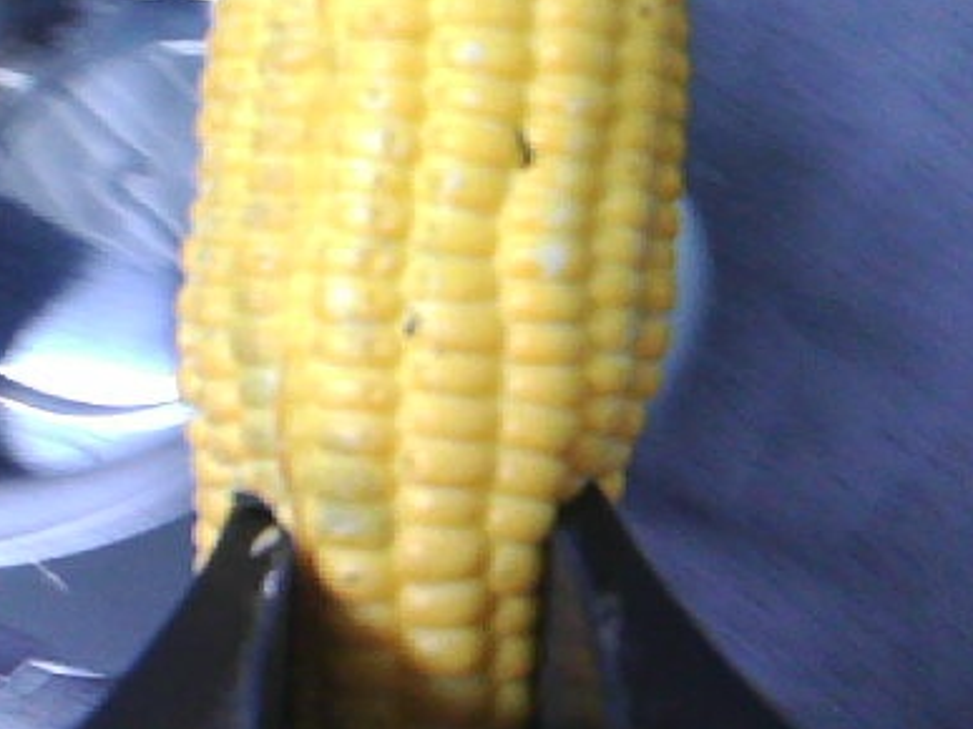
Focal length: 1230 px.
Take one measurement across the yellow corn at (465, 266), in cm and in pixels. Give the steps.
Physical size ~ 4.5 cm
Edges: (186, 245), (675, 283)
Size in pixels = sqrt((675 - 186)**2 + (283 - 245)**2) = 490 px
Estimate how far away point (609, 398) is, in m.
0.101
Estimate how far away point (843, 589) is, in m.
0.311
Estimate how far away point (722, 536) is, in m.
0.318
